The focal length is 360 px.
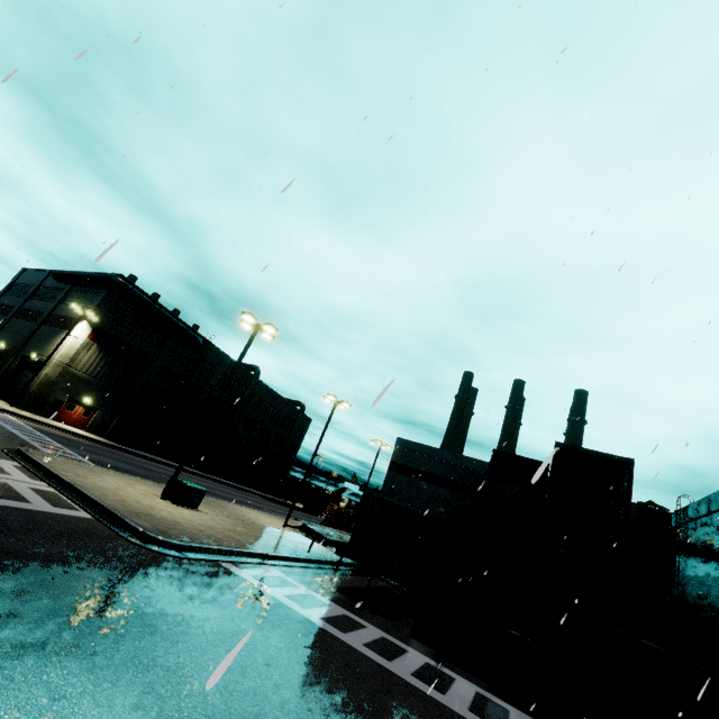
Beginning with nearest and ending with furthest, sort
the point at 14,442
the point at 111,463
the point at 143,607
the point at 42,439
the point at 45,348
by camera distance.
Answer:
the point at 143,607, the point at 14,442, the point at 42,439, the point at 111,463, the point at 45,348

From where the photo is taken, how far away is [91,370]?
35.4m

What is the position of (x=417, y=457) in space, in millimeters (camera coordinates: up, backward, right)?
(-9716, -35531, 5718)

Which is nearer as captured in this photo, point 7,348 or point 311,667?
point 311,667

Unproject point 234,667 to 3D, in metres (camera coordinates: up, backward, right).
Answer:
(-5.20, -6.07, -2.11)

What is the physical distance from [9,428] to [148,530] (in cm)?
1720

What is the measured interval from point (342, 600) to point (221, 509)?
11.1m

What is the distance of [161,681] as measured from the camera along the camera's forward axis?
16.4ft

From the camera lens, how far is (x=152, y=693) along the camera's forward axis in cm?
470

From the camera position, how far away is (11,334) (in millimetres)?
39375

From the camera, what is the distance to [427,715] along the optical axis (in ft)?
23.7

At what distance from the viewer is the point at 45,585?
6176 millimetres

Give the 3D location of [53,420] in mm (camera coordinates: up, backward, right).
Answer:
(-5684, -33375, -28421)

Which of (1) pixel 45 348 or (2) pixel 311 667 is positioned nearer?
(2) pixel 311 667

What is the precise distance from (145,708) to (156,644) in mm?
1596

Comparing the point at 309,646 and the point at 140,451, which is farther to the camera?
the point at 140,451

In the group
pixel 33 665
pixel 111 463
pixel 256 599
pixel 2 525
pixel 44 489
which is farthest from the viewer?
pixel 111 463

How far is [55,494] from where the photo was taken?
38.2 feet

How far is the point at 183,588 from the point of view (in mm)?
8484

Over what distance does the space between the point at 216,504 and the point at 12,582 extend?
17.7 m

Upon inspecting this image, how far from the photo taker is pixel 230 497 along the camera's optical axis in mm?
33906

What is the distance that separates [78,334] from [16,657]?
37.4m

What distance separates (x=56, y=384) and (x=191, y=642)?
120 ft
